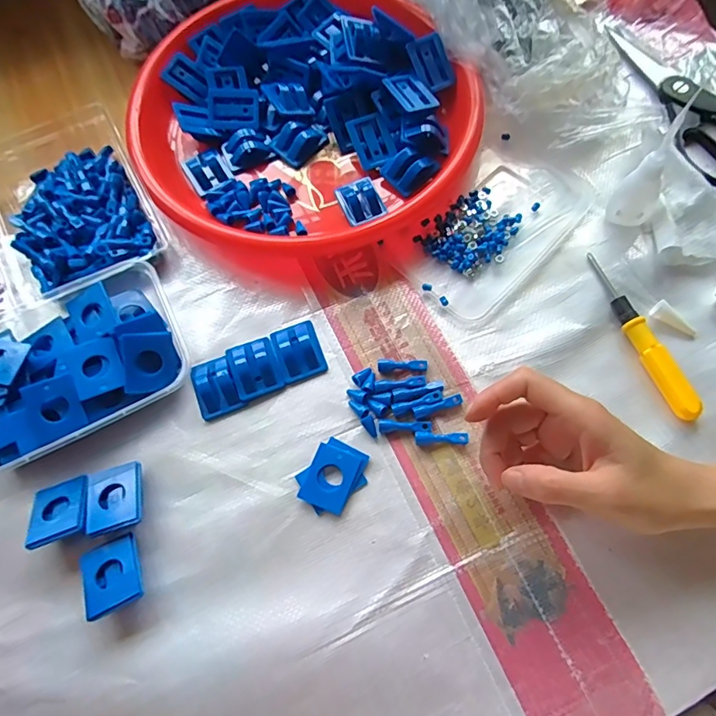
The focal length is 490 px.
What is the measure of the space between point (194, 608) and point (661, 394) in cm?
35.4

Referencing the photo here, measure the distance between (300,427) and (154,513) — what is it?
0.369 ft

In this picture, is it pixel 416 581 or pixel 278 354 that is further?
pixel 278 354

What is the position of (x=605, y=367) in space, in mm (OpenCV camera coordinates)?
(189, 8, 355)

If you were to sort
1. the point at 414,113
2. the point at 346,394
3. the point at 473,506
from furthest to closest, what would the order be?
the point at 414,113 → the point at 346,394 → the point at 473,506

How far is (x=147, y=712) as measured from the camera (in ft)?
1.001

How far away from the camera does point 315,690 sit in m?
0.294

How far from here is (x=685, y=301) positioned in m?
0.368

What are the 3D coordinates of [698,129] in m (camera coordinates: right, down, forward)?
(0.306, -0.205, 0.415)

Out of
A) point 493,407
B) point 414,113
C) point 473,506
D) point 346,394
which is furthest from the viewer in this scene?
point 414,113

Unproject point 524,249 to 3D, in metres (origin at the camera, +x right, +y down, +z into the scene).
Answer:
(0.139, -0.089, 0.394)

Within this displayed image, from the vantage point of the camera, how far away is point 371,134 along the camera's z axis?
1.420 ft

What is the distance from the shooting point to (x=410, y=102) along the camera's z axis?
421 millimetres

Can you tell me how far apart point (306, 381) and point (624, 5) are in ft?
1.656

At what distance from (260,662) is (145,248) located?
31.5 cm

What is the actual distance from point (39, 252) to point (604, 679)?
0.507m

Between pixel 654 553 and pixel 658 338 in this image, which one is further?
pixel 658 338

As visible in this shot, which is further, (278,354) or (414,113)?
(414,113)

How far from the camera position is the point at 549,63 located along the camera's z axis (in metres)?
0.394

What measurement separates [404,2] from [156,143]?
26.4 centimetres

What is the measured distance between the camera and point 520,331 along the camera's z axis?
37.2 cm

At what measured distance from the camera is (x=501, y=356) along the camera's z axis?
364mm

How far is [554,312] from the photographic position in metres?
0.373
